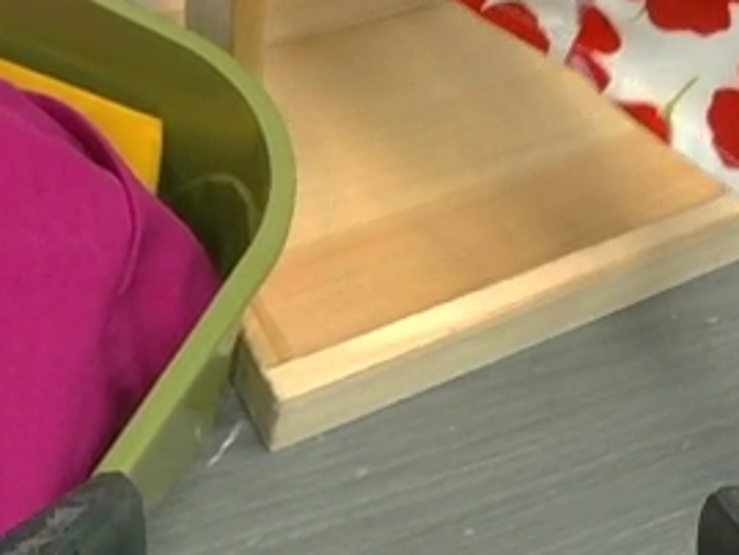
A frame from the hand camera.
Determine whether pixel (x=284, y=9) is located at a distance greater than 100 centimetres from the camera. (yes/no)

No.

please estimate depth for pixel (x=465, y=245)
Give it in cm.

Approx. 57 centimetres.

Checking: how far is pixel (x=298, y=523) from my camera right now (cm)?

Approx. 49 centimetres.

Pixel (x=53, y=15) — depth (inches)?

Approx. 18 inches.

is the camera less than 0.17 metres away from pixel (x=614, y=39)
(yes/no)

No.

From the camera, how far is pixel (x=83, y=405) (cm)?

Approx. 34 centimetres.

